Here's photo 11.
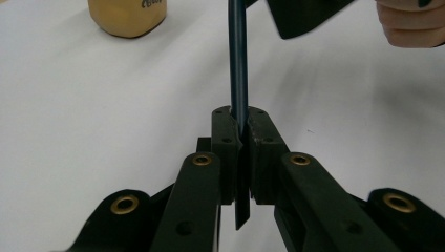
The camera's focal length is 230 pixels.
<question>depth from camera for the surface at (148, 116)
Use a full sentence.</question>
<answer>Relative to the camera, the surface at (148, 116) sits at a depth of 17.9cm.</answer>
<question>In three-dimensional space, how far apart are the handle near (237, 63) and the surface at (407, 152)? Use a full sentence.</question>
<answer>A straight line from the handle near (237, 63) to the surface at (407, 152) would be 16.2cm long.</answer>
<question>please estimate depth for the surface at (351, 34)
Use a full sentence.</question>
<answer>The z-distance from the camera to the surface at (351, 34) is 27.7cm.</answer>
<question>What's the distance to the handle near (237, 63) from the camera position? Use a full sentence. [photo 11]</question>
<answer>The camera sees the handle near (237, 63) at a depth of 9.4cm.</answer>
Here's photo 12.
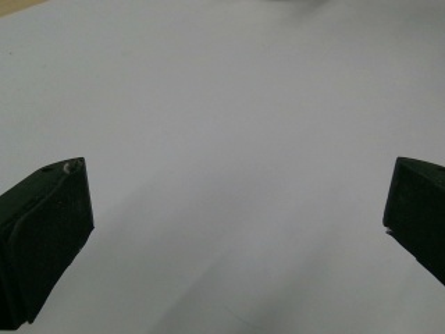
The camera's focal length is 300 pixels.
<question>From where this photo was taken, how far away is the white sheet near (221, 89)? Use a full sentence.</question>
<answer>The distance from the camera to the white sheet near (221, 89) is 22.1cm.</answer>
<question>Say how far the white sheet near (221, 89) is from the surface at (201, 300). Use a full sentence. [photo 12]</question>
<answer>Measured in 3D, the distance from the white sheet near (221, 89) to the surface at (201, 300) is 14.7cm.</answer>
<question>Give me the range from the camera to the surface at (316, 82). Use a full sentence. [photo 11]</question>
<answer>The surface at (316, 82) sits 21.7cm from the camera.</answer>
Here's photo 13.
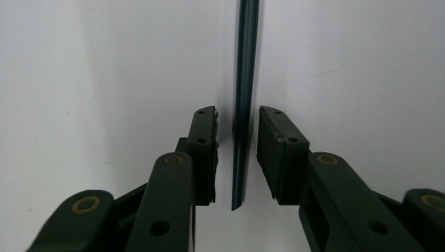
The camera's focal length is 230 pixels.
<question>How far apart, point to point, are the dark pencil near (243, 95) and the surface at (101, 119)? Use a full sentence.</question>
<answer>The Euclidean distance from the dark pencil near (243, 95) to the surface at (101, 119) measures 7.6cm.</answer>
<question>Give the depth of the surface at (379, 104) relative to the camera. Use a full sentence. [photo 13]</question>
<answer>In camera coordinates, the surface at (379, 104) has a depth of 10.2cm.</answer>
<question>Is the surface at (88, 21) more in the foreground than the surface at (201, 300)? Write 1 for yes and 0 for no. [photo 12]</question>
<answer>0</answer>
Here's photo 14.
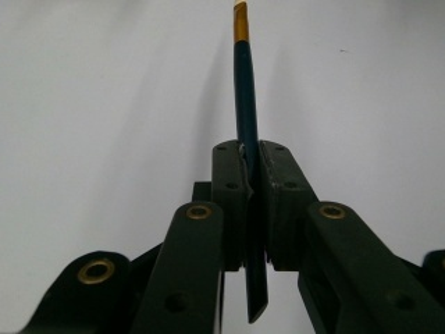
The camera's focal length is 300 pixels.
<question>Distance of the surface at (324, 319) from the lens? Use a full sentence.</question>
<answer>The distance between the lens and the surface at (324, 319) is 6.5cm.</answer>
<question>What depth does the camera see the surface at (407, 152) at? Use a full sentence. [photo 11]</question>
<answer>Measured from the camera, the surface at (407, 152) is 17.1cm away.</answer>
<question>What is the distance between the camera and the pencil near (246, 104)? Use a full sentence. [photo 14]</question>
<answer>The camera sees the pencil near (246, 104) at a depth of 9.9cm.</answer>
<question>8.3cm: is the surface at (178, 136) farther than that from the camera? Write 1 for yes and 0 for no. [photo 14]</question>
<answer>1</answer>
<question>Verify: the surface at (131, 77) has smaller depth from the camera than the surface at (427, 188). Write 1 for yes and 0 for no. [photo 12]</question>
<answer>0</answer>
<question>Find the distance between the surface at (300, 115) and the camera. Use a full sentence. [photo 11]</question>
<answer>Measured from the camera, the surface at (300, 115) is 19.0cm away.</answer>
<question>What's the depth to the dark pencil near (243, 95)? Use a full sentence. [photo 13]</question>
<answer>Relative to the camera, the dark pencil near (243, 95) sits at a depth of 10.7cm.</answer>
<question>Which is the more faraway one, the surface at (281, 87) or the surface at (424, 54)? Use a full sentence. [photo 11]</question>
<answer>Of the surface at (281, 87) and the surface at (424, 54), the more remote from the camera is the surface at (424, 54).</answer>
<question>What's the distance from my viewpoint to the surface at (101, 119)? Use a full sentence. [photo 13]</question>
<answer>Relative to the camera, the surface at (101, 119) sits at a depth of 12.0cm.</answer>
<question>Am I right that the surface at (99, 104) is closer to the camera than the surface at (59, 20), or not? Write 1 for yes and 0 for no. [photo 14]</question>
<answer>1</answer>
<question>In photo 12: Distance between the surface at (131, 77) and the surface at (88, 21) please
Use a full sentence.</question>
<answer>The distance from the surface at (131, 77) to the surface at (88, 21) is 10.6cm.</answer>
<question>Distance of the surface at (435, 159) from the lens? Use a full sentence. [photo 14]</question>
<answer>The distance between the lens and the surface at (435, 159) is 16.5cm.</answer>
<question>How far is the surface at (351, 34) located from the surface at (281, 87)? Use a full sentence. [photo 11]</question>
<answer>A string stretched from the surface at (351, 34) to the surface at (281, 87) would measure 14.5cm.</answer>
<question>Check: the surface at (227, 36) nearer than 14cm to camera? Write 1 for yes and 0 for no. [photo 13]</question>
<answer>1</answer>
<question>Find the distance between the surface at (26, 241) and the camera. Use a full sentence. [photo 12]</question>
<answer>The range from the camera to the surface at (26, 241) is 6.2cm.</answer>
